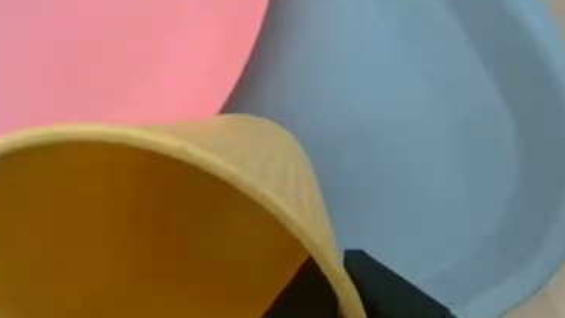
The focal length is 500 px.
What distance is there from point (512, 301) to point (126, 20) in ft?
0.61

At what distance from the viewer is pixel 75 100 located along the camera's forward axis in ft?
0.70

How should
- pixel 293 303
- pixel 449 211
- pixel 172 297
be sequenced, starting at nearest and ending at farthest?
1. pixel 293 303
2. pixel 172 297
3. pixel 449 211

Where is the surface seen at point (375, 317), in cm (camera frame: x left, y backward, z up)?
(-1.5, -7.7, -2.5)

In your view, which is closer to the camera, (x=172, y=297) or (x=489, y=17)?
(x=172, y=297)

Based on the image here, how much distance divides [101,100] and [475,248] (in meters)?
0.16

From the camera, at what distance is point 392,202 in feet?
0.63

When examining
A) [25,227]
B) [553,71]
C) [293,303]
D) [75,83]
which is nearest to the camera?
[293,303]

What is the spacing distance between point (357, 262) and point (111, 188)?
0.07 m

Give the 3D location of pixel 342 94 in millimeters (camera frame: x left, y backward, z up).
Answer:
(-24, -197, 25)

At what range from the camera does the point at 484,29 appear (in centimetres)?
18.0

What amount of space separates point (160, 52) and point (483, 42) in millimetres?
126

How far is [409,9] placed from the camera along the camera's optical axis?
19.2 centimetres

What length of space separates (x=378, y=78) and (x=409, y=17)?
26 millimetres

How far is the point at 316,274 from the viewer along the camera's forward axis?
88 mm

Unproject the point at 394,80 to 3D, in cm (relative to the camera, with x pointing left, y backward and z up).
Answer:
(-4.3, -19.3, 3.0)

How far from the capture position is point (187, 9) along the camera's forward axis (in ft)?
0.68

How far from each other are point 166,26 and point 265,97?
5.0cm

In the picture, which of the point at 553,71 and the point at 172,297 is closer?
the point at 172,297

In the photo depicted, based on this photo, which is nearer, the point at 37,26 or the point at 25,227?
the point at 25,227

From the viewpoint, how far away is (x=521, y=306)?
18.5 centimetres

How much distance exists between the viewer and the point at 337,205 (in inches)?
7.74

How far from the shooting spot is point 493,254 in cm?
17.8
